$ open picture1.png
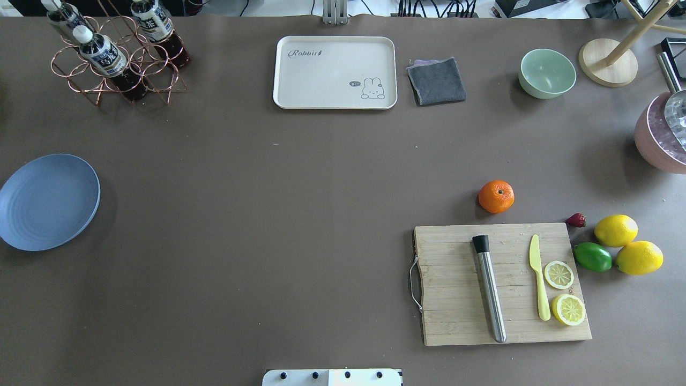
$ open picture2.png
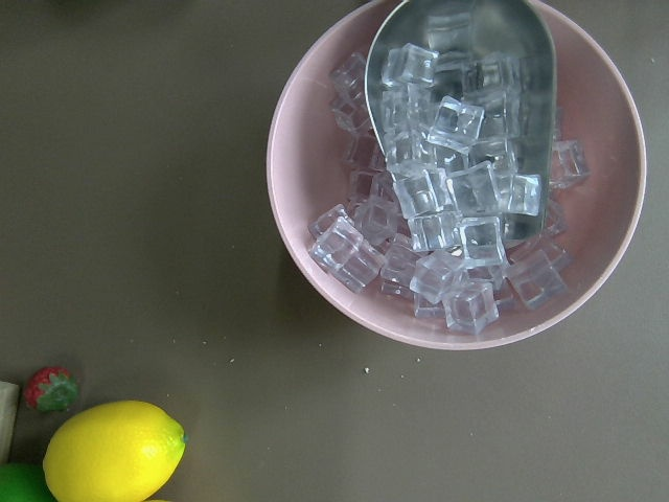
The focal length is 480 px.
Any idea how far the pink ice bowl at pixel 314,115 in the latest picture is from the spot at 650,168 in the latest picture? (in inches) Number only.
9.6
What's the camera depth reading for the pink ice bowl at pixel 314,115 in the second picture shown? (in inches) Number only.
11.9
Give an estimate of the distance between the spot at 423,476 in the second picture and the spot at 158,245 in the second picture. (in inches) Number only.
10.2
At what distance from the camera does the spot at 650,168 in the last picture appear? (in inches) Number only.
13.6
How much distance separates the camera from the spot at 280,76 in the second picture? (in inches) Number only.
14.6
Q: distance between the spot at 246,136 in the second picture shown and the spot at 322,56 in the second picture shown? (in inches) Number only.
4.4
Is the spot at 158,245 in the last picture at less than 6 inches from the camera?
no
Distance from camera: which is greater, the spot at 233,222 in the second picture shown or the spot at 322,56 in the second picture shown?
spot at 233,222 in the second picture shown
